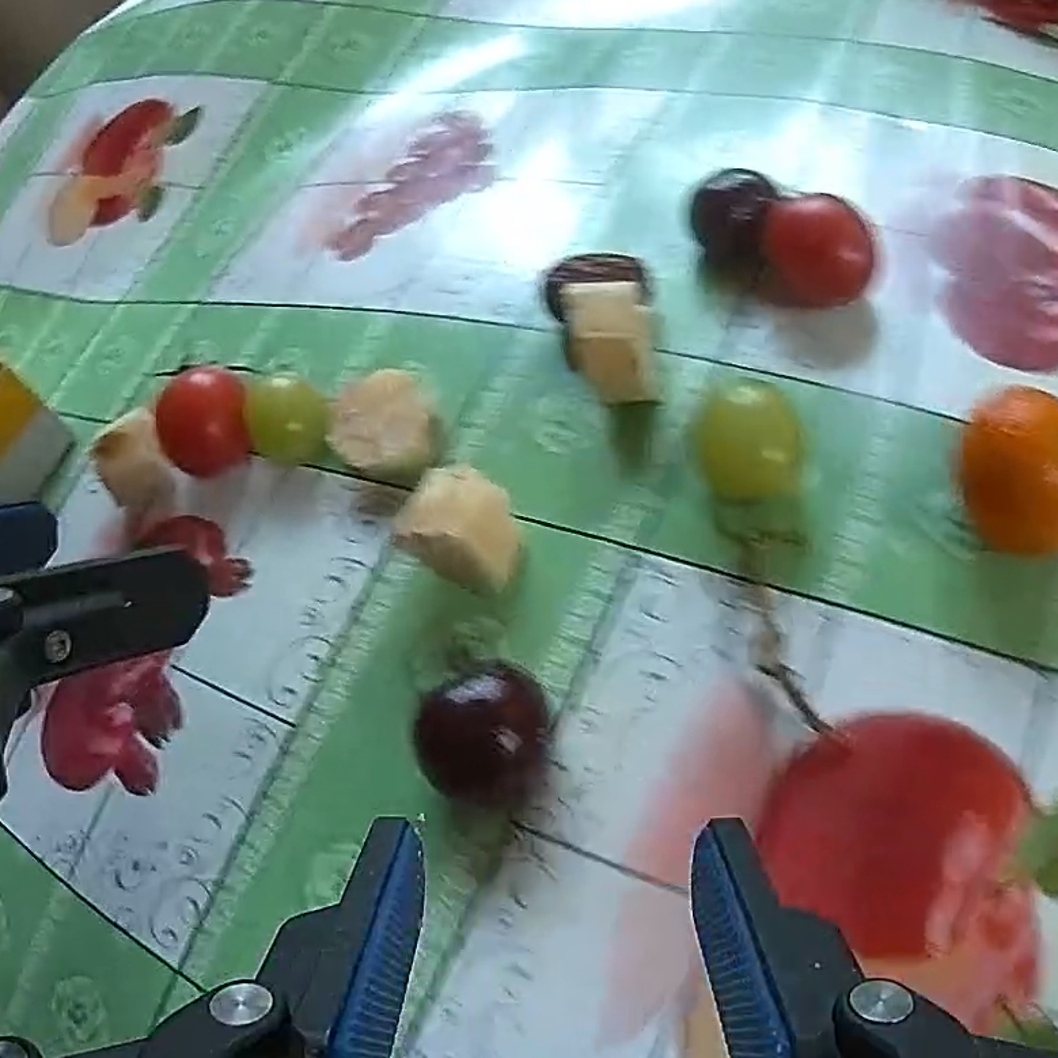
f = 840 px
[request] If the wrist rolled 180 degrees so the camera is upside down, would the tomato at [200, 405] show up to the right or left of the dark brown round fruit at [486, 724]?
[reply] Right.
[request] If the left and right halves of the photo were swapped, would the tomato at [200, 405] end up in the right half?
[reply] Yes.
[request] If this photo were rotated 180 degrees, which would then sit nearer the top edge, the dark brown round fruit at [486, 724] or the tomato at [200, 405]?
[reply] The dark brown round fruit.
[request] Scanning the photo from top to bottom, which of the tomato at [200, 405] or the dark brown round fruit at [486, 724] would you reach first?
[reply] The tomato.
